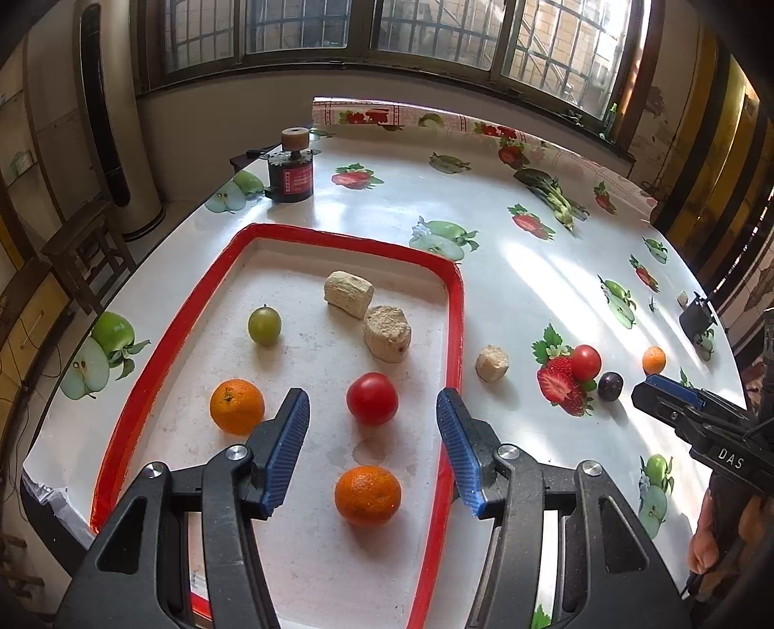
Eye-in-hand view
Operator: A rangefinder aimed at the cork accidentally measured the orange seen at (366, 490) instead. Is the resulting reading for the cork too low or too high?
Robot: Too low
Operator: Turn the image a quarter turn counterclockwise. Which of the cork or the green grape-like fruit seen at (264, 324) would then be further left?
Robot: The cork
